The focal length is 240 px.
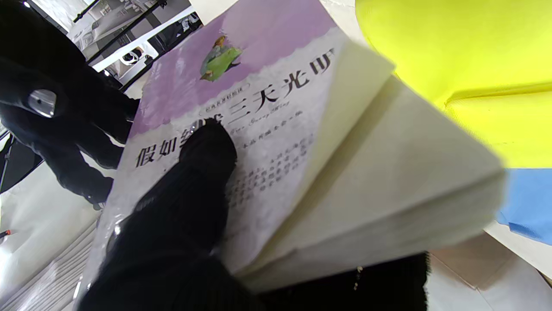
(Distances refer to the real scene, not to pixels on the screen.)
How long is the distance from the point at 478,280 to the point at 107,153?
543mm

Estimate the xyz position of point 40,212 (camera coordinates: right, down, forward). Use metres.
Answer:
(-0.659, 0.153, 0.683)

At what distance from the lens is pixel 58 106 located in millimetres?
179

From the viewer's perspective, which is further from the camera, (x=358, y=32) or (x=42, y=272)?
(x=42, y=272)

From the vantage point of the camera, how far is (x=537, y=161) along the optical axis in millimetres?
159

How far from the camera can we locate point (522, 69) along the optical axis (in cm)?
13.4

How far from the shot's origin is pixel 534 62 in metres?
0.127

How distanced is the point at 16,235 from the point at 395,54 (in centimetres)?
99.3

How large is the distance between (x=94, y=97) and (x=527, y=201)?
1.267 ft

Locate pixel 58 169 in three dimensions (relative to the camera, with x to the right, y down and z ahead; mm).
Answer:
(-165, 7, 187)

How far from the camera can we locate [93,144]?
20.2 centimetres

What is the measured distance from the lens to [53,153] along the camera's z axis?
0.185 meters

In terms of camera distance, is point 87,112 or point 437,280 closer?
point 87,112

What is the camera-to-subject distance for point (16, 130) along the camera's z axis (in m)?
0.178

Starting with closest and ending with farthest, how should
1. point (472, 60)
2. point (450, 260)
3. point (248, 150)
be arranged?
point (248, 150) → point (472, 60) → point (450, 260)

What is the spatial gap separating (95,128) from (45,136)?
3.4 cm

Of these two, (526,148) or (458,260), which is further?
(458,260)

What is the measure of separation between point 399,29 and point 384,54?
0.075 feet

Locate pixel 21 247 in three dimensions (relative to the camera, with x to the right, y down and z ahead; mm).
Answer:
(-679, 243, 644)

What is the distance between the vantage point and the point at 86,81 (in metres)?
0.207

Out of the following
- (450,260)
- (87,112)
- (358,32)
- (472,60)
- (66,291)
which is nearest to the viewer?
(472,60)

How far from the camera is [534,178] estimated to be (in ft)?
0.582
